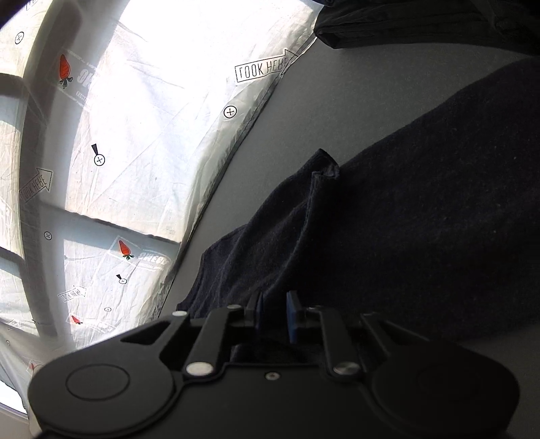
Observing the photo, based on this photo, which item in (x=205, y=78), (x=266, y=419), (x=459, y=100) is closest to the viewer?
(x=266, y=419)

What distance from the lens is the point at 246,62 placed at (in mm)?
424

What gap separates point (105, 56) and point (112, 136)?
174 millimetres

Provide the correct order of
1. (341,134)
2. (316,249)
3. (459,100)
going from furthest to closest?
(341,134) > (316,249) > (459,100)

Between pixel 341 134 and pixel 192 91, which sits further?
pixel 192 91

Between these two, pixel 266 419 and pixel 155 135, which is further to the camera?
pixel 155 135

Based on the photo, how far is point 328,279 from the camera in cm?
19.9

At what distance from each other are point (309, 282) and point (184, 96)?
0.45 metres

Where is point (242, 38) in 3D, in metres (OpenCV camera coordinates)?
(-0.066, -0.385, 0.382)

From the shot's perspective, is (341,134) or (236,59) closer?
(341,134)

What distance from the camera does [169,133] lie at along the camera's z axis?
1.520 feet

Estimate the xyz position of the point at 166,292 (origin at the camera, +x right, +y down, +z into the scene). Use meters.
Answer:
(-0.340, 0.183, 0.722)

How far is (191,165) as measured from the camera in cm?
53.2

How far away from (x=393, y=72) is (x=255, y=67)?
33.3cm

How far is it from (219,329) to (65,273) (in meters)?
0.80

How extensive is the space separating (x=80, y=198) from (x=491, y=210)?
68.8 cm

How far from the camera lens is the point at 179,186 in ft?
1.79

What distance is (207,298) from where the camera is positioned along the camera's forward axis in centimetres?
39.2

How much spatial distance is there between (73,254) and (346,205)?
724 mm

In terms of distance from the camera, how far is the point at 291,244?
0.23m

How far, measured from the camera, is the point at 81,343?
2.656 feet

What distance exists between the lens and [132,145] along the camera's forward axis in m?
0.44

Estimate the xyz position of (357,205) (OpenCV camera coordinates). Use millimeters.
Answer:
(67, -24, 198)
